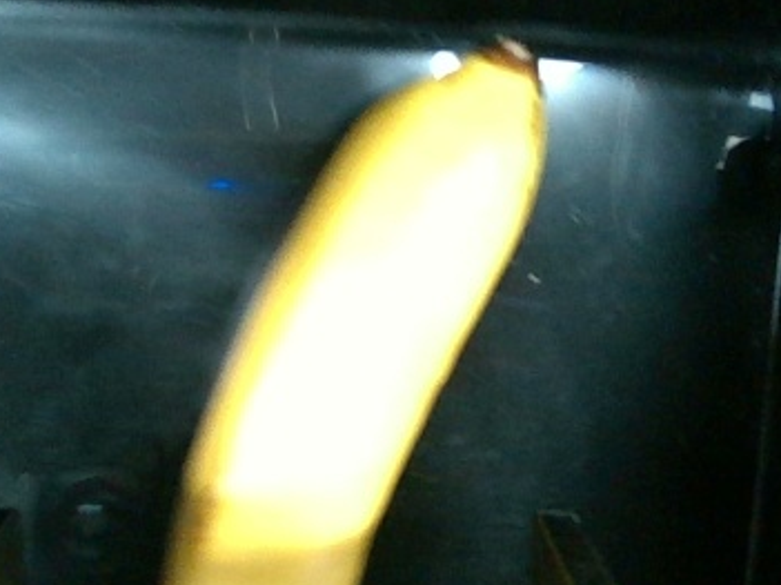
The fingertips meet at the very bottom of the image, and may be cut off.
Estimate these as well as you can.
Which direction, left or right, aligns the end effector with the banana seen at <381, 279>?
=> Right.
